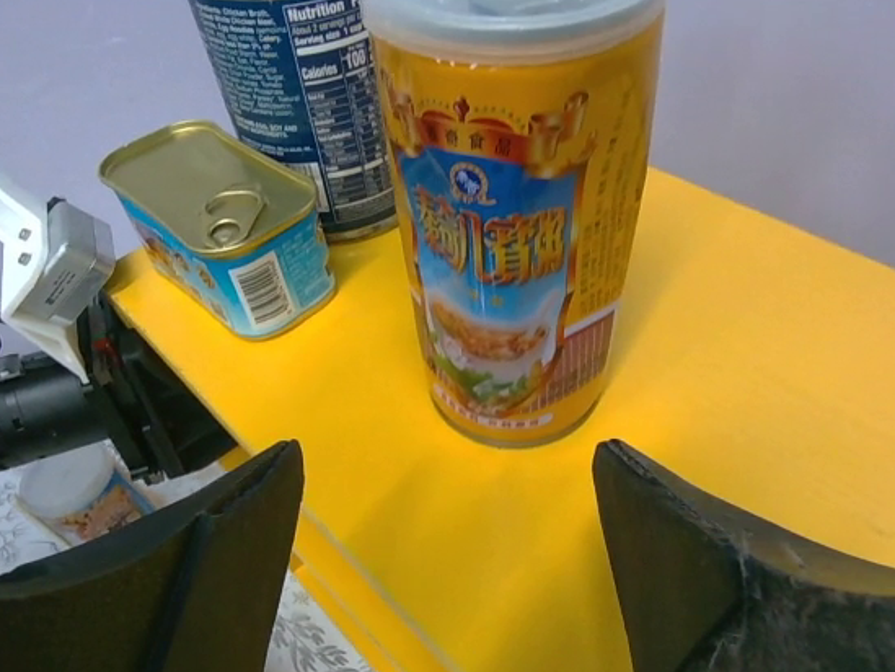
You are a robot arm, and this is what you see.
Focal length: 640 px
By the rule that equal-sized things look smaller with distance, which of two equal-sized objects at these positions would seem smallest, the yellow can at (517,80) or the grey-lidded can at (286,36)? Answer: the grey-lidded can
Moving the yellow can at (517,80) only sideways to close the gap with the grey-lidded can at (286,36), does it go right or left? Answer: left
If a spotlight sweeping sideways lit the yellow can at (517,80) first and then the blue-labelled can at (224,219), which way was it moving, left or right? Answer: left
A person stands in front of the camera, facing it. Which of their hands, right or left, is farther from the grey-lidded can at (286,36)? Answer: left
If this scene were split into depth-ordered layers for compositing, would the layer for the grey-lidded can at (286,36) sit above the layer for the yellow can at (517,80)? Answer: no
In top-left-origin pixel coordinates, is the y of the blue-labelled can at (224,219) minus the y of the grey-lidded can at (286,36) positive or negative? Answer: positive
